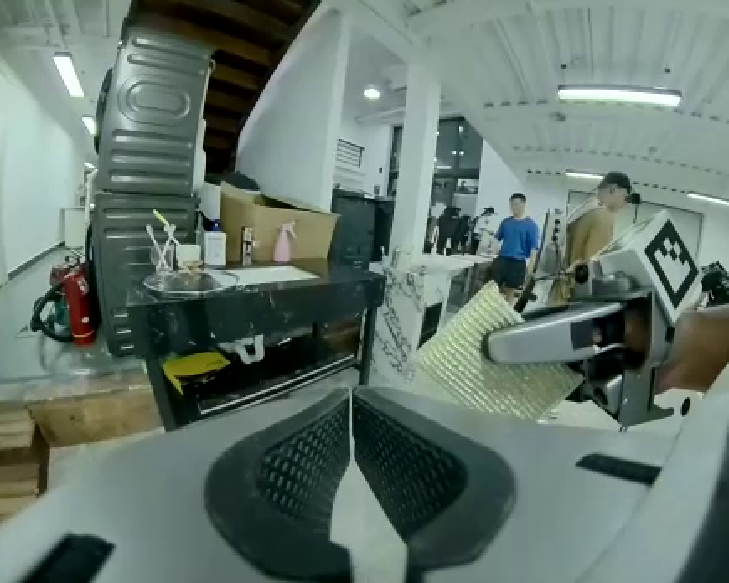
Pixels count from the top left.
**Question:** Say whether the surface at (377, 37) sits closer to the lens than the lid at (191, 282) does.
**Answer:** no

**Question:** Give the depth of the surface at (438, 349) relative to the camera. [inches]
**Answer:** 7.7 in

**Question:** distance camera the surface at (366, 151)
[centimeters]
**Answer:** 502.2 cm

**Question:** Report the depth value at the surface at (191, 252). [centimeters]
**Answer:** 88.2 cm

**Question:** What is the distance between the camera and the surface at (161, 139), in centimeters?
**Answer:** 87.4 cm

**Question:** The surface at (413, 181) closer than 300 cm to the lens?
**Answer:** yes

